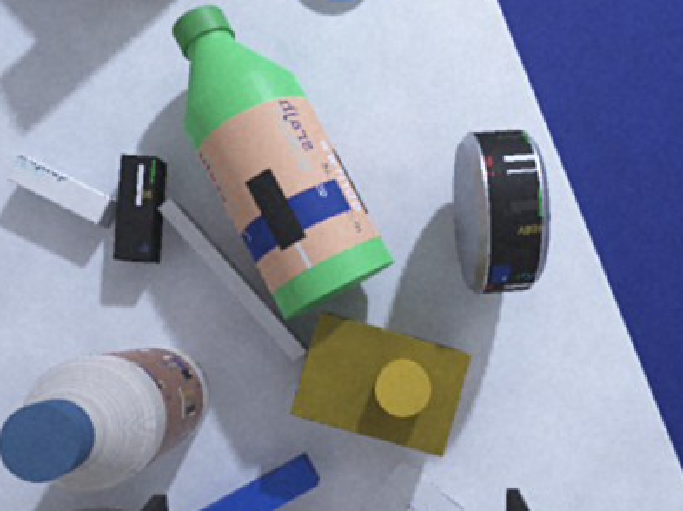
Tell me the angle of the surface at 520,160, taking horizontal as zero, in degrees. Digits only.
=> 26
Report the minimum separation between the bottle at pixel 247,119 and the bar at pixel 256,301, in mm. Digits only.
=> 6
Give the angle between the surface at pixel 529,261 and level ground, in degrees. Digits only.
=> 44
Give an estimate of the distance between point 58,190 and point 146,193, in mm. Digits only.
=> 49
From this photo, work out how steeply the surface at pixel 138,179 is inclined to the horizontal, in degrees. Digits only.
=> 0
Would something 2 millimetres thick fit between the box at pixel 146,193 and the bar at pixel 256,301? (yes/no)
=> Yes
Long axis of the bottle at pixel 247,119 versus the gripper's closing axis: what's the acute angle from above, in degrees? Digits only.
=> 63
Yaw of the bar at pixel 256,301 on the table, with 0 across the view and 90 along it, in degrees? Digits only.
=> 49
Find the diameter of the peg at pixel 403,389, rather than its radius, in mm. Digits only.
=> 28
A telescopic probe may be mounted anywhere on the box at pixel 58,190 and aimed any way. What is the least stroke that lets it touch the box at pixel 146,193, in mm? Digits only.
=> 4
